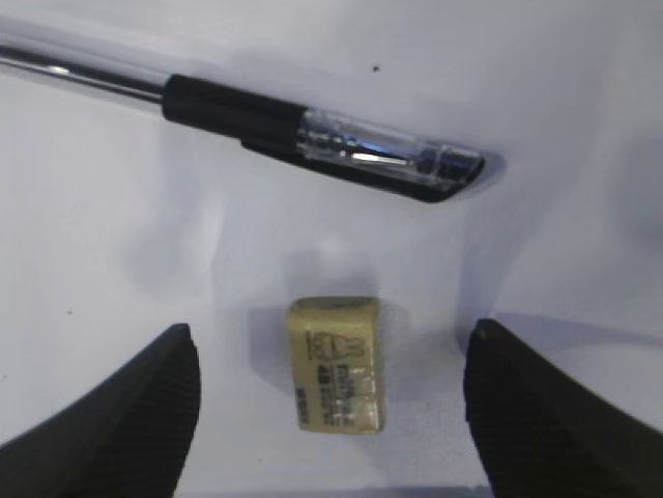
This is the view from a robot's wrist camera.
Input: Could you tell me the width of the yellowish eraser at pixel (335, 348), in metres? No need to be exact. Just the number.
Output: 0.02
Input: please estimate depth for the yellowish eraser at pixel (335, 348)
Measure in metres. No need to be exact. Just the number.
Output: 0.12
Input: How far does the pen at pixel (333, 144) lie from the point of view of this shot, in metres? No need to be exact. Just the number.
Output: 0.11
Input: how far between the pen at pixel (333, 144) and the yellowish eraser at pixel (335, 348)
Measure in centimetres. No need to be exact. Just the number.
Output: 5
